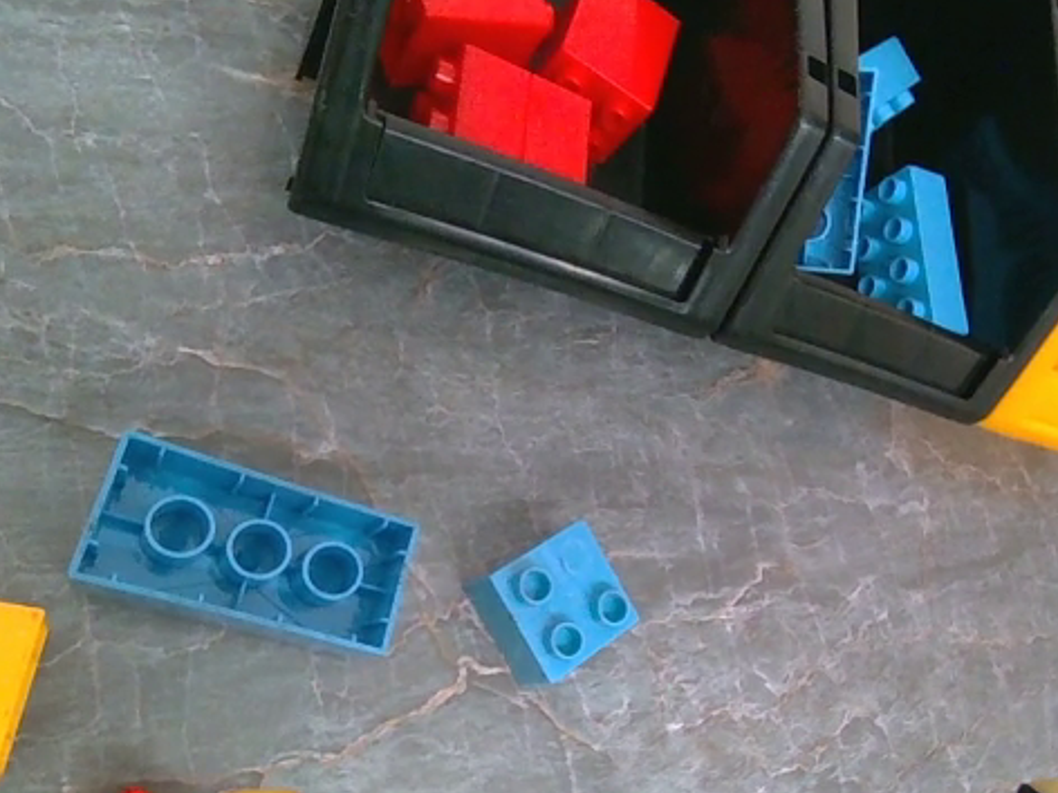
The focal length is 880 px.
Is the small blue brick at [552, 601] too wide for a parallel gripper with a 0.07 meters stroke?
A: Yes B: No
B
On the image's horizontal axis, does the long blue brick at [240, 543] fall left or right of the small blue brick at [552, 601]?
A: left B: right
A
